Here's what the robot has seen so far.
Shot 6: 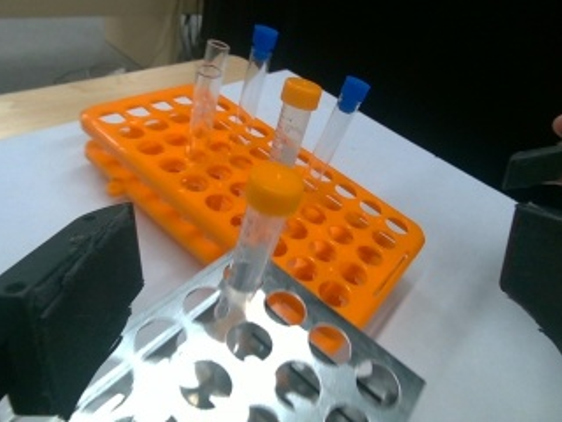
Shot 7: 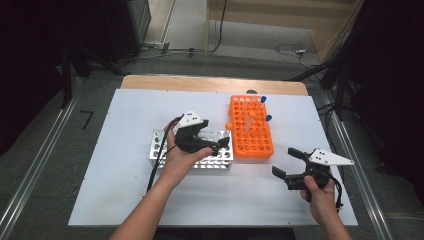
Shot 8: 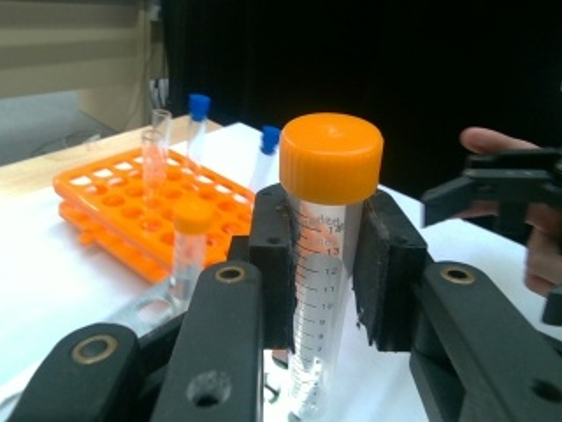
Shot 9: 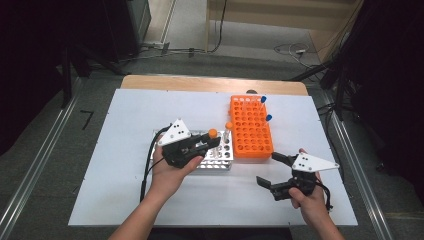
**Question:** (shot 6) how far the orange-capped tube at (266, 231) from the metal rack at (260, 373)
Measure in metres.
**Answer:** About 0.052 m.

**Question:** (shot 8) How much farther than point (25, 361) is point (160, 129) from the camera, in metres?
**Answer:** About 0.069 m.

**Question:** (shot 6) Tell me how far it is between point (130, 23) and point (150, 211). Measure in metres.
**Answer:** About 1.884 m.

